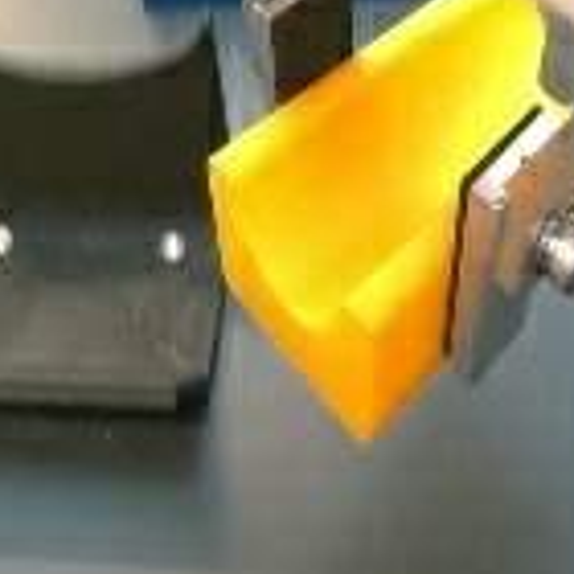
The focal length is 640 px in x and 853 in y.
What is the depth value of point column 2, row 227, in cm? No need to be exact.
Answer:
around 30 centimetres
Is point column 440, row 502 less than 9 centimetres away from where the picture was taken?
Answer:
no
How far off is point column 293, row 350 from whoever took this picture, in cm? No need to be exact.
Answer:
around 15 centimetres
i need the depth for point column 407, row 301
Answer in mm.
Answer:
around 123 millimetres
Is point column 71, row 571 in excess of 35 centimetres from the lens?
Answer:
no
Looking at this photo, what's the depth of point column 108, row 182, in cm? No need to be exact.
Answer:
around 29 centimetres
